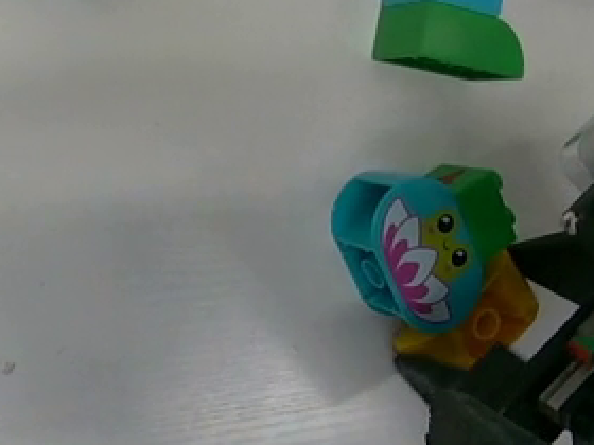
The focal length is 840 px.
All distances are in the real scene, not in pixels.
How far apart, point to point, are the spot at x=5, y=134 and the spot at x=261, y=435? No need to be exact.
15cm.
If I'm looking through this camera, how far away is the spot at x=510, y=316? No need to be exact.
35cm.
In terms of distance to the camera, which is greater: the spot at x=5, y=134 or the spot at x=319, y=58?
The spot at x=319, y=58.
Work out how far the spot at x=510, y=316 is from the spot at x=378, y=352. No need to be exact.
6cm.
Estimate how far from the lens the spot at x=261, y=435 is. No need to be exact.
33cm.
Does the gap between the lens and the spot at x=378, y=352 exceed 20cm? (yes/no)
Yes.
